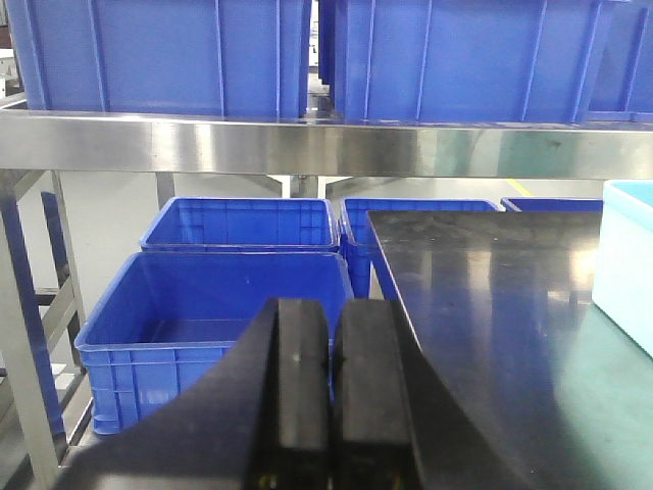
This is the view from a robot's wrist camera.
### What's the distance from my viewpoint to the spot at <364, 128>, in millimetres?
approx. 567 mm

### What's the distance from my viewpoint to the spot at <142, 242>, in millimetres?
approx. 1064 mm

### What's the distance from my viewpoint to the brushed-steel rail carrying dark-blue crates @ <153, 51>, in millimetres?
approx. 579 mm

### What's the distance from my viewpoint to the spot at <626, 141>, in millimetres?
approx. 591 mm

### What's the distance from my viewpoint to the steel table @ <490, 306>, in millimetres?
approx. 419 mm

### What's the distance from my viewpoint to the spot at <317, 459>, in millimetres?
approx. 81 mm

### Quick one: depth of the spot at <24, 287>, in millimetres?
approx. 638 mm

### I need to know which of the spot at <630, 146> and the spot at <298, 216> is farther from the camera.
the spot at <298, 216>

